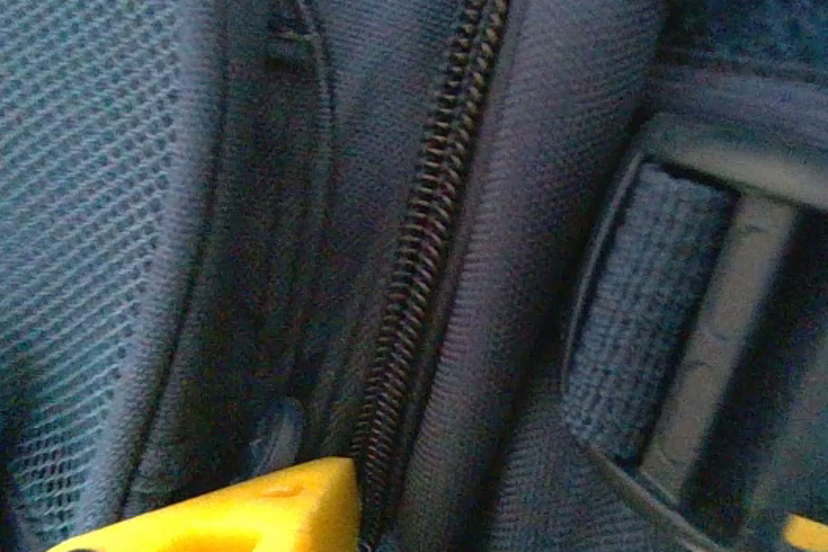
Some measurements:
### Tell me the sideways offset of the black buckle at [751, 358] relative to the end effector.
Right: 2.7cm

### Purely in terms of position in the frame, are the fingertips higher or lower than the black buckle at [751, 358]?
Lower

